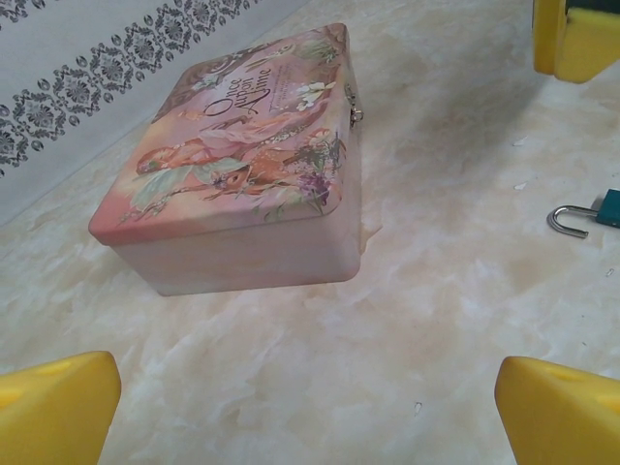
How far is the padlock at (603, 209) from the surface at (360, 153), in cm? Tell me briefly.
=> 19.1 cm or so.
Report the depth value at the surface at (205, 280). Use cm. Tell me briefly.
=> 29.0 cm.
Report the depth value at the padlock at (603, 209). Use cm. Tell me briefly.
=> Somewhere near 23.7 cm.
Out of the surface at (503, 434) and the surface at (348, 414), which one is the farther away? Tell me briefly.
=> Looks like the surface at (348, 414).
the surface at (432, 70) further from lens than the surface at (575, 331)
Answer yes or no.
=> Yes.
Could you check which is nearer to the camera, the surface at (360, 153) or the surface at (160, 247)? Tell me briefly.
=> Closer: the surface at (160, 247)
